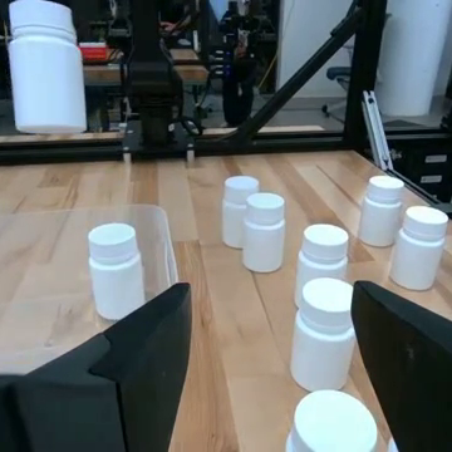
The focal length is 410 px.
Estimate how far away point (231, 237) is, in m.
0.440
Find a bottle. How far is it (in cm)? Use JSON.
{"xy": [421, 234], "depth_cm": 35.4}
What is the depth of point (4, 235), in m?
0.336
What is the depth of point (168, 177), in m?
0.630
